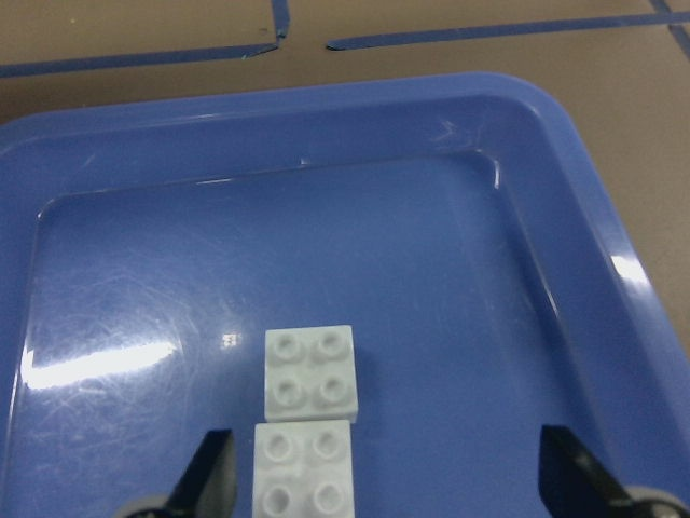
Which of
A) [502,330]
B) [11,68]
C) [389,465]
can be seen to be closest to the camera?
[389,465]

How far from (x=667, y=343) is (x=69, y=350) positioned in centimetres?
22.3

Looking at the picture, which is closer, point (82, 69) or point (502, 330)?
point (502, 330)

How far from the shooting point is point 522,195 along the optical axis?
235 millimetres

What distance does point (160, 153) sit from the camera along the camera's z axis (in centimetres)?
22.7

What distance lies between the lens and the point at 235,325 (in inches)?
8.12

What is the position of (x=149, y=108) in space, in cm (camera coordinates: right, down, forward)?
(-8.7, -6.6, 22.0)

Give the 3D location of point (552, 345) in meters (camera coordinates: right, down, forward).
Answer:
(0.084, 0.036, 0.206)

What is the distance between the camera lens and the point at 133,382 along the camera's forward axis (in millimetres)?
194

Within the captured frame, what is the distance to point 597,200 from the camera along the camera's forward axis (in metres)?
0.20

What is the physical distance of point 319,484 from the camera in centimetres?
16.2

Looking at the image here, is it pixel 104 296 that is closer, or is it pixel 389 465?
pixel 389 465

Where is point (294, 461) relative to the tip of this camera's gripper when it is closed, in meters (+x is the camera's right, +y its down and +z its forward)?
(-0.029, 0.009, 0.005)

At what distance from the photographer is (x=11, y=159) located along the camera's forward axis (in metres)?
0.21

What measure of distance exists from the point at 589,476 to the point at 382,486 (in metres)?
0.08

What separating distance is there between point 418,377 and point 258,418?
0.210 feet

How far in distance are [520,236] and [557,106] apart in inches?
2.42

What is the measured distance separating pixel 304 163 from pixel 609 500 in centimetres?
18.5

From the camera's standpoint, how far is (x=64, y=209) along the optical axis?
0.23 metres

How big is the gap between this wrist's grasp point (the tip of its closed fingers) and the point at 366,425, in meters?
0.03

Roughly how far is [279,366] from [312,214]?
0.266 ft

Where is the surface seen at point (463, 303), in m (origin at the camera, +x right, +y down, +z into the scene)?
(0.049, 0.019, 0.214)

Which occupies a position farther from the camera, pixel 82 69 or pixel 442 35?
pixel 442 35

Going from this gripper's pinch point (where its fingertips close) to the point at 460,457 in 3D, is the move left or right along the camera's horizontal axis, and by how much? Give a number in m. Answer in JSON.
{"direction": "right", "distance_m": 0.030}

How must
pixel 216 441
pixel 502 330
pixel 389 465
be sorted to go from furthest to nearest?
1. pixel 502 330
2. pixel 389 465
3. pixel 216 441

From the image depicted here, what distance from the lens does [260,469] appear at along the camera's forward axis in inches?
6.45

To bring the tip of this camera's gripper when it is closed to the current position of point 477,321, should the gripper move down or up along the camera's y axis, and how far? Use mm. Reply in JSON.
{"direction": "up", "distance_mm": 32}
